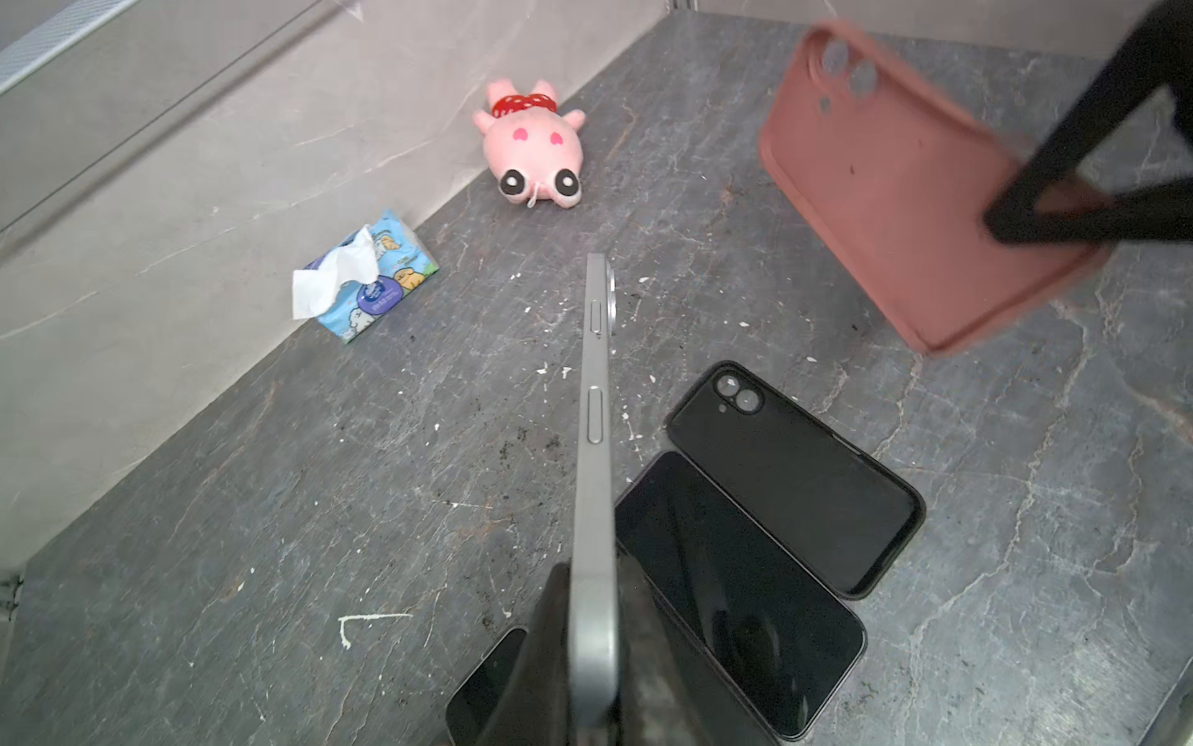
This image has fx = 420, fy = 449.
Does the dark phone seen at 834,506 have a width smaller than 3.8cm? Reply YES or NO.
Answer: NO
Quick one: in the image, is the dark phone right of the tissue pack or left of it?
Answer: right
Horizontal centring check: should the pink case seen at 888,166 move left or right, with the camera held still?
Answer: left
